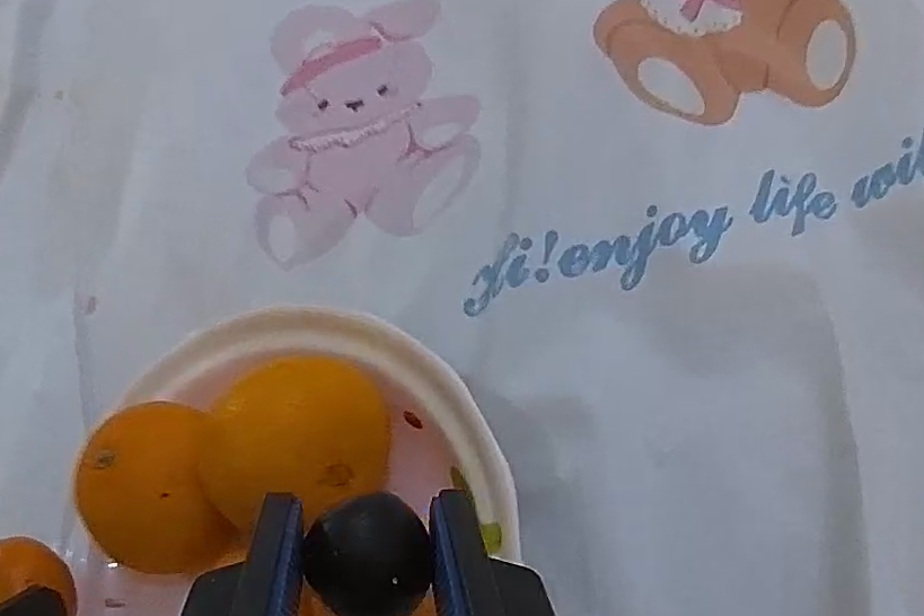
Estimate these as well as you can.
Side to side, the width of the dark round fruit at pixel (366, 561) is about 22 mm.
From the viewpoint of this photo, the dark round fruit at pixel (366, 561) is 112 mm away.
